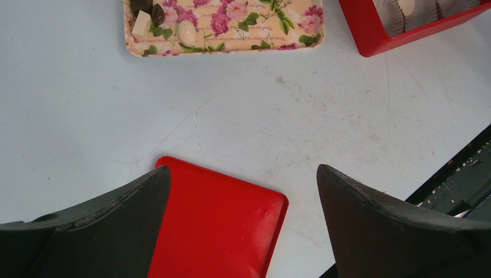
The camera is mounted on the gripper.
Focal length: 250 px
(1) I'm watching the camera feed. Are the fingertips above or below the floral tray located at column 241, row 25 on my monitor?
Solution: below
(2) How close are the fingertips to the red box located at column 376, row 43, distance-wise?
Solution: 31.8 centimeters
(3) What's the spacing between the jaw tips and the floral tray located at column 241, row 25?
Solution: 30.2 centimeters
